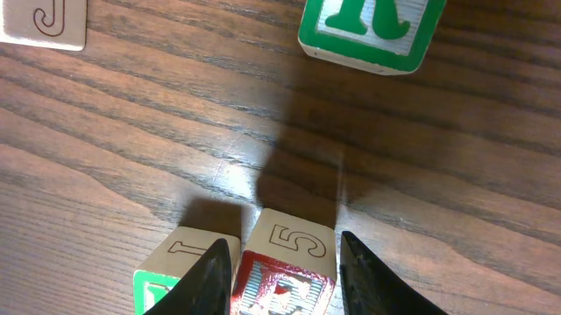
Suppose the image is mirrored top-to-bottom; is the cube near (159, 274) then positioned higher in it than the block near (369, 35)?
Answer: yes
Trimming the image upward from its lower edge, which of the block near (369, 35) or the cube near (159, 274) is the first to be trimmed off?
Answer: the cube
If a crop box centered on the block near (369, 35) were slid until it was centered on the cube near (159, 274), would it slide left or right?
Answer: left
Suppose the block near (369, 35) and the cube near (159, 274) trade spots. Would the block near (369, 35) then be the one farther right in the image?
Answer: no
